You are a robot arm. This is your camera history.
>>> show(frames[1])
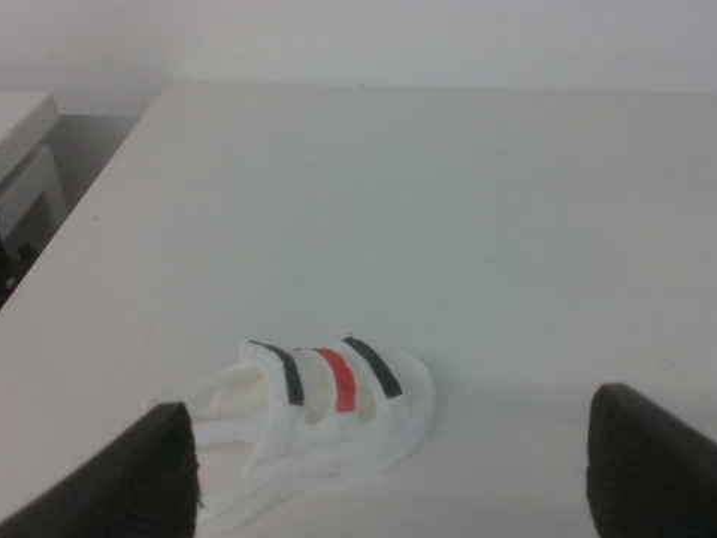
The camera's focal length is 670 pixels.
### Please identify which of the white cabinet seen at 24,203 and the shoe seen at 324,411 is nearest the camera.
the shoe

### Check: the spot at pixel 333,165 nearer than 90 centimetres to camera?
yes

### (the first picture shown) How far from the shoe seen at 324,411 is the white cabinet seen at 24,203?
42.7 centimetres

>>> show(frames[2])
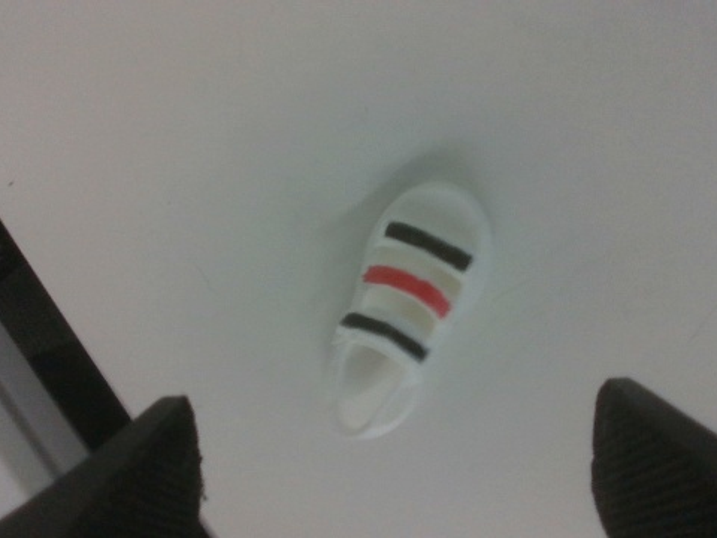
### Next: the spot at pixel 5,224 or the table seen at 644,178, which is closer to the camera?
the table seen at 644,178

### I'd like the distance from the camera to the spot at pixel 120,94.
36.2 centimetres

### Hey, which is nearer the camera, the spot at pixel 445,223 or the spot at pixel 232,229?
the spot at pixel 445,223

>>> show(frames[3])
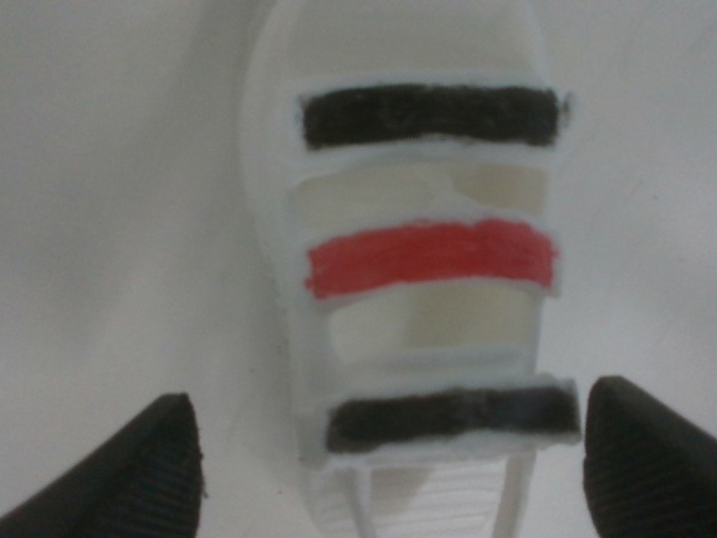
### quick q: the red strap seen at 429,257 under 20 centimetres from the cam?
yes

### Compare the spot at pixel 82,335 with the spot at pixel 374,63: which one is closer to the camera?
the spot at pixel 374,63

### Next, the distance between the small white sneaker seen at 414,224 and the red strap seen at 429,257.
0.6 centimetres

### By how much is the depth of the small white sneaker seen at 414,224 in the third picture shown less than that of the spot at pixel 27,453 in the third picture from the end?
17.9 centimetres

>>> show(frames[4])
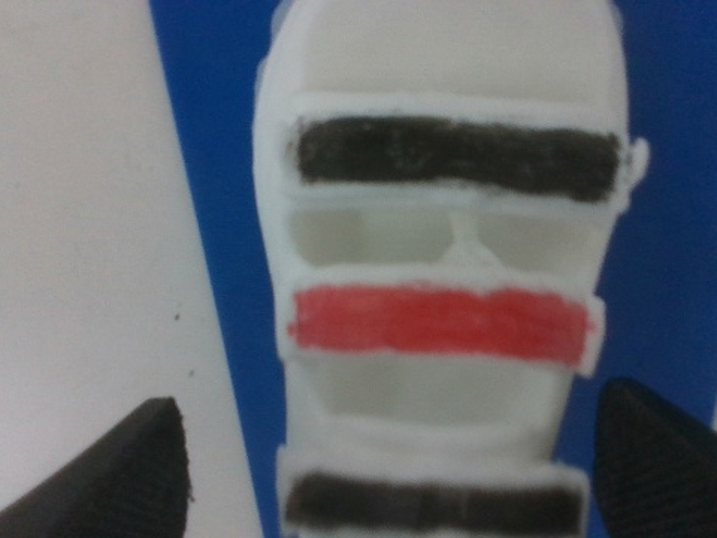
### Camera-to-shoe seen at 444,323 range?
8.4 centimetres

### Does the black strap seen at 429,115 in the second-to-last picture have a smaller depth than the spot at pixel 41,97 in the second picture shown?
yes

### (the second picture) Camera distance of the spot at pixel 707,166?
28.2 centimetres

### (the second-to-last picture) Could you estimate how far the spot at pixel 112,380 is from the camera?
14.4 centimetres

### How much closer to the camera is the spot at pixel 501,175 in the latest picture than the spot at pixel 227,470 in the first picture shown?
18.3 centimetres

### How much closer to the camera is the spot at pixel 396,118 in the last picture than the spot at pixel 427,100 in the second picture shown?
23.5 centimetres

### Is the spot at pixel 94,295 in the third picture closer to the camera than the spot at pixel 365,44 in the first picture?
yes

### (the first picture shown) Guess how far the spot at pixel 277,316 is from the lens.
35.0 centimetres

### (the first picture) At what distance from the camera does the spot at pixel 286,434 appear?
25.7 centimetres

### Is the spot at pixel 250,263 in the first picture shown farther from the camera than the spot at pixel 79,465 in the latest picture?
yes

